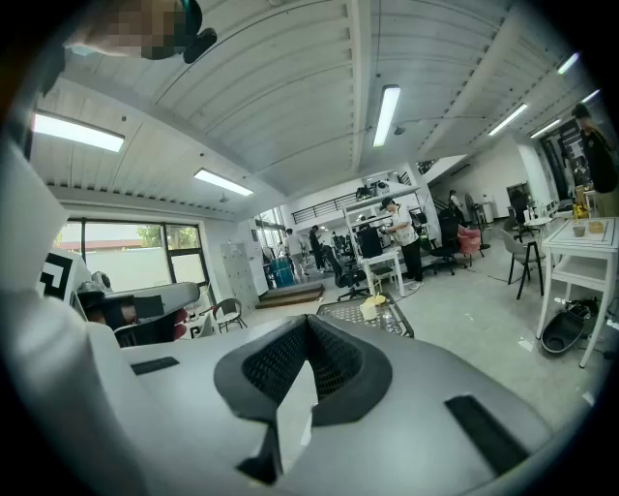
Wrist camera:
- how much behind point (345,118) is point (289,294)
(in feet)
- 6.4 feet.
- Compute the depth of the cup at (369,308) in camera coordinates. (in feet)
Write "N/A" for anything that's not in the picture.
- 2.7 feet.
